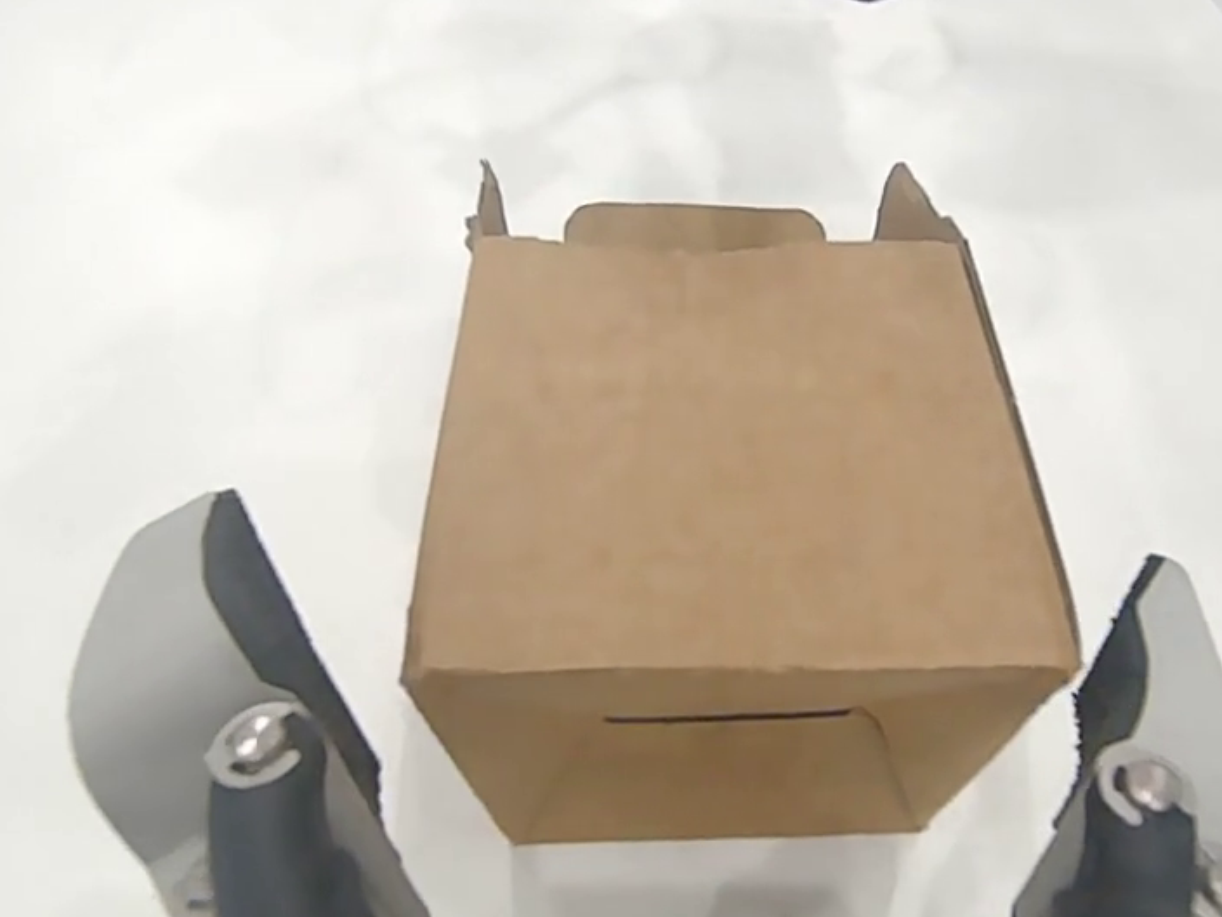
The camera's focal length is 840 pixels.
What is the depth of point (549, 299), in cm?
12.8
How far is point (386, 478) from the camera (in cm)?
20.8
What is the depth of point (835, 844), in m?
0.161
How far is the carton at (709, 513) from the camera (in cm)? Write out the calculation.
True size ≈ 7.9 cm
Edge pixels: (424, 527), (1044, 498)
Apparent size = √((1044 − 424)² + (527 − 498)²) = 621 px
Depth = focal length × true size / apparent size = 840 × 7.9 / 621 = 10.7 cm
